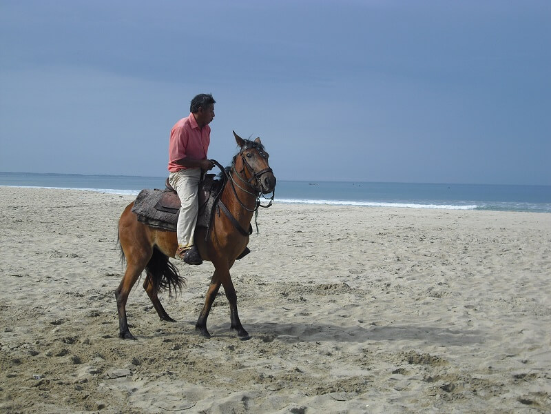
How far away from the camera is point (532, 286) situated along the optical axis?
762cm

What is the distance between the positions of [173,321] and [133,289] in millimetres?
1798

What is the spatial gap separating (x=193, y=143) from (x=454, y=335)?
3570 millimetres

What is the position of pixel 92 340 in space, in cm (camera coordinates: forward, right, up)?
(497, -189, -138)

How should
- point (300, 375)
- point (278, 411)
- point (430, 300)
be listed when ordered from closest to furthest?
point (278, 411) → point (300, 375) → point (430, 300)

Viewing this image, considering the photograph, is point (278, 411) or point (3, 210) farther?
point (3, 210)

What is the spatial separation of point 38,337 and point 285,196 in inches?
1747

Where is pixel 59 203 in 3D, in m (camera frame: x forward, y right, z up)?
(22.94, -10.29, 0.18)

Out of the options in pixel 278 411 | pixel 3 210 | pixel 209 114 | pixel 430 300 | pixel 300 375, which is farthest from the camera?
pixel 3 210

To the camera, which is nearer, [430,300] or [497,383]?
[497,383]

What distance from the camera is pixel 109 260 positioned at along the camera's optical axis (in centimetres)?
945

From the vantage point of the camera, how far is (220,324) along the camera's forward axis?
5.77 metres

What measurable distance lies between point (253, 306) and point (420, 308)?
226 centimetres

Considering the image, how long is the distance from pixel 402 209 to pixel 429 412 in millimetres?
22616

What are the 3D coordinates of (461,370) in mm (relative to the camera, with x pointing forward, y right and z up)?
(4262, 1643, -1442)

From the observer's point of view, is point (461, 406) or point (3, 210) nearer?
point (461, 406)

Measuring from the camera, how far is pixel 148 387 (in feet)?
12.6

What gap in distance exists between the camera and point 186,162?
5.28 metres

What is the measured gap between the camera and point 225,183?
5422 millimetres

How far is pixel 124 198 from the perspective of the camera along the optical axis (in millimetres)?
28766

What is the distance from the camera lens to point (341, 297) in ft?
23.1

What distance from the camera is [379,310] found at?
6.36 metres

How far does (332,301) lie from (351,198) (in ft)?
147
